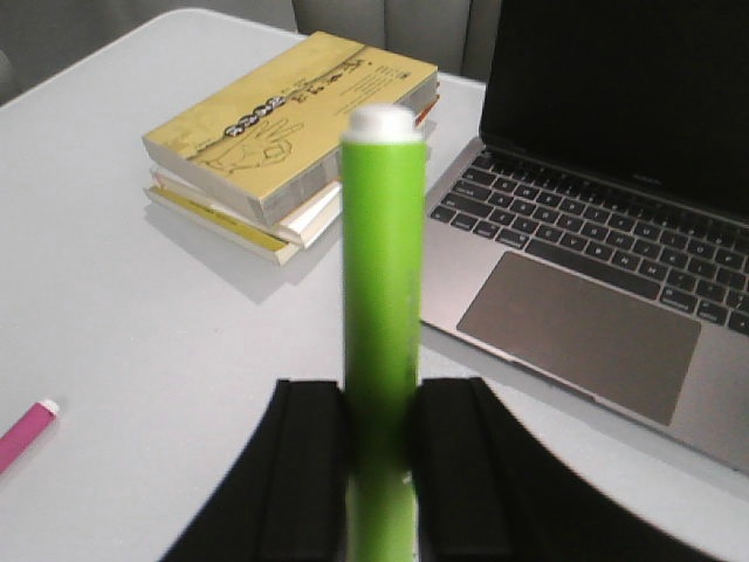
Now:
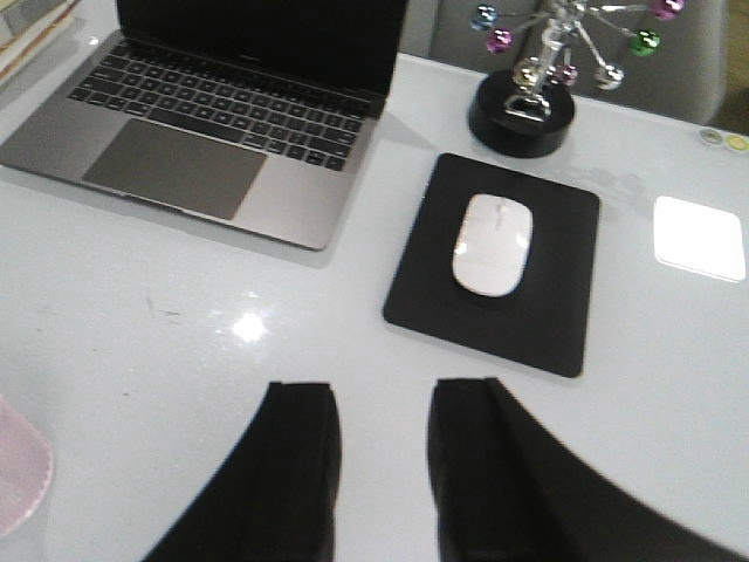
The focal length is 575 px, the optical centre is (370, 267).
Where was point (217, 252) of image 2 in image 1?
[646, 473]
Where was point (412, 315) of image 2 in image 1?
out of view
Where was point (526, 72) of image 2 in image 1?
out of view
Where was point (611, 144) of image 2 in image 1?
out of view
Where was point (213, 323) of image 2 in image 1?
out of view
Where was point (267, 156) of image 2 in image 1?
[700, 326]
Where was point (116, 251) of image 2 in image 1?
hidden
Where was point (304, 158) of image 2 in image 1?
out of view
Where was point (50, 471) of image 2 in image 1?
out of view
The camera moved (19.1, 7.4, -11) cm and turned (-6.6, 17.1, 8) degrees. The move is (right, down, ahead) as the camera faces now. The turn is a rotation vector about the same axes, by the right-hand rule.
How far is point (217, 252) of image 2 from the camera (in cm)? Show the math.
Match in image 1: (646, 473)
Lens distortion: small
Corrected for the turn = (646, 473) rotated by (6.6, -17.1, -8) degrees = (470, 362)
Parallax in x = 470 - 217 = 253 px
Pixels from centre = 470 - 370 = 100 px
Depth = (focal length * move right - pixels from centre * move ahead) / parallax = (575 * 19.1 - 100 * (-11)) / 253 = (10982.5 - (-1100)) / 253 = 12082.5 / 253 = 47.8 cm
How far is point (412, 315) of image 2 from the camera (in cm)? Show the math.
Match in image 1: out of view, so can't triangulate
Depth by eye ~ 46.5 cm
